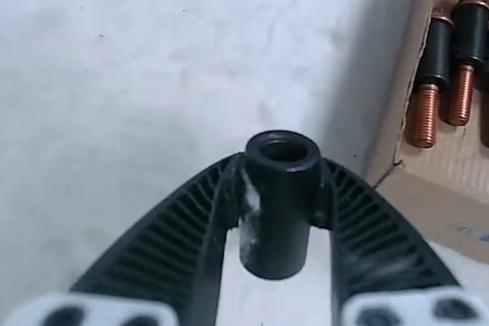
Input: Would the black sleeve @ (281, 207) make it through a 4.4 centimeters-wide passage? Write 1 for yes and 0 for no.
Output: 1
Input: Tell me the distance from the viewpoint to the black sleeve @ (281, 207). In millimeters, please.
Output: Close to 117 millimeters.
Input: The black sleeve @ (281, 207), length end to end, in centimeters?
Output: It's about 4.1 centimeters long.
